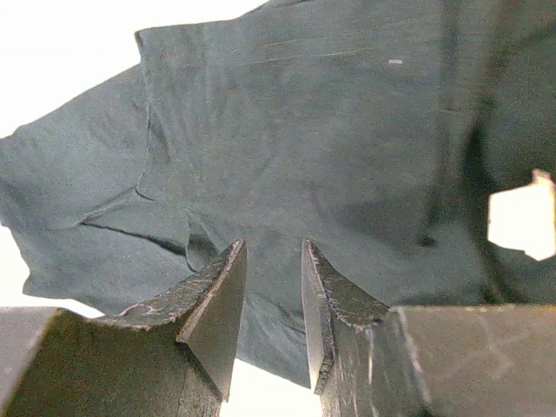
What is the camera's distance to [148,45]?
0.23 meters

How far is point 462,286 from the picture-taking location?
0.591 feet

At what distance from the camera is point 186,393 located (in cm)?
7.0

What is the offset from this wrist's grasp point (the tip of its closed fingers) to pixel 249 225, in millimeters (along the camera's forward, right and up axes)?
(98, -20, 5)

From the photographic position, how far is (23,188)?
43.6cm

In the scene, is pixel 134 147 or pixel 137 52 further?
pixel 134 147

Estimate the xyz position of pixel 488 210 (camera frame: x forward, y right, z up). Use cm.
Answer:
(16.0, 9.6, -0.2)

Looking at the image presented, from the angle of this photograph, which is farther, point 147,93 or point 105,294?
point 105,294

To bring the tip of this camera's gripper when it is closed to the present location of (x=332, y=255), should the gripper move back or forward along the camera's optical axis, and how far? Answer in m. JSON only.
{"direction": "forward", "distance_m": 0.069}

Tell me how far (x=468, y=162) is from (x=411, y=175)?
27 millimetres

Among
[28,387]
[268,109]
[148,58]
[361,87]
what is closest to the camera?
[28,387]

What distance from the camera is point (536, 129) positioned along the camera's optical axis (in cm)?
14.0

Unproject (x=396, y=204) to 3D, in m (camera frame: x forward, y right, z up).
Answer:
(0.183, 0.060, 0.001)

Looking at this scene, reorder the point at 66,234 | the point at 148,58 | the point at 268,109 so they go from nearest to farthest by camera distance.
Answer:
the point at 268,109 → the point at 148,58 → the point at 66,234

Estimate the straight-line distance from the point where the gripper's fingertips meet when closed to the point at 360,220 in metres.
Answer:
0.07

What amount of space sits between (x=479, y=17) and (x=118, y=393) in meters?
0.17

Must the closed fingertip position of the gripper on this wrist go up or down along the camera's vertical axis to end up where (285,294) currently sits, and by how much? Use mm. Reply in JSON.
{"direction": "down", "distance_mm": 47}

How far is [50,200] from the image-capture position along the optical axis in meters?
0.41

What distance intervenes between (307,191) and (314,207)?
10 millimetres

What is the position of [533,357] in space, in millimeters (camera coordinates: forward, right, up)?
(30, 22, -14)

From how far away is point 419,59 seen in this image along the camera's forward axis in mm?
152

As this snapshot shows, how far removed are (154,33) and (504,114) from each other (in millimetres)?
214

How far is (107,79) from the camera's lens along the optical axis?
27.1cm

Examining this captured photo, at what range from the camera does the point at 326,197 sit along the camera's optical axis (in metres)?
0.20

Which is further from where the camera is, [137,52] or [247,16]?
[137,52]

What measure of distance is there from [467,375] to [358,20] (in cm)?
16.7

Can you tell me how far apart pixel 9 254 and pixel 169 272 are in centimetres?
43.2
